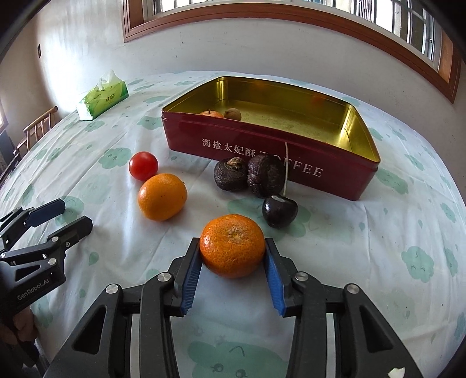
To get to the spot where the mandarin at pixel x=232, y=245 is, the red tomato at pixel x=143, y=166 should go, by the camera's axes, 9 centimeters right, 6 centimeters down and 6 centimeters back.
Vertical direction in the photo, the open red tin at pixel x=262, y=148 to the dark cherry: down.
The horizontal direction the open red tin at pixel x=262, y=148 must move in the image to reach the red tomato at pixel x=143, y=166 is left.
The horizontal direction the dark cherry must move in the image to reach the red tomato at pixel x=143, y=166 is left.
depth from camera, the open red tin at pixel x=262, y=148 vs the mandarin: farther
